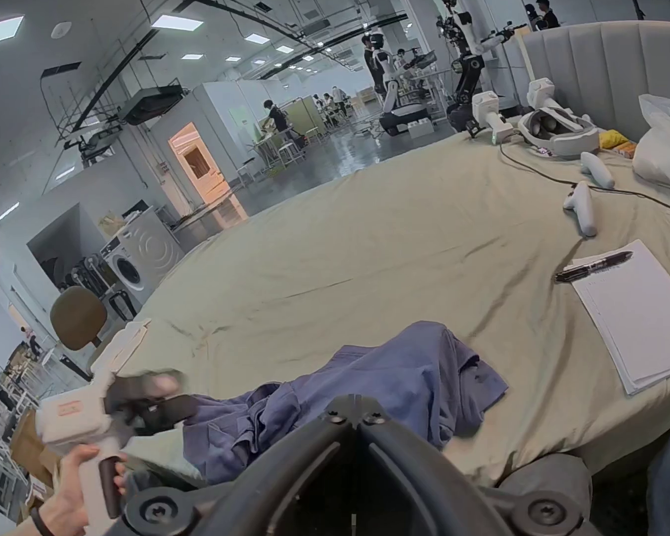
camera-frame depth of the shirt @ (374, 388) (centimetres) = 25.8
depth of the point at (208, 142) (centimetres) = 640.0
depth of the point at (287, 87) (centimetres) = 628.5
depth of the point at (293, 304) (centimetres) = 55.1
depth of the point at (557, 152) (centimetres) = 52.5
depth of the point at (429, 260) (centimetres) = 47.1
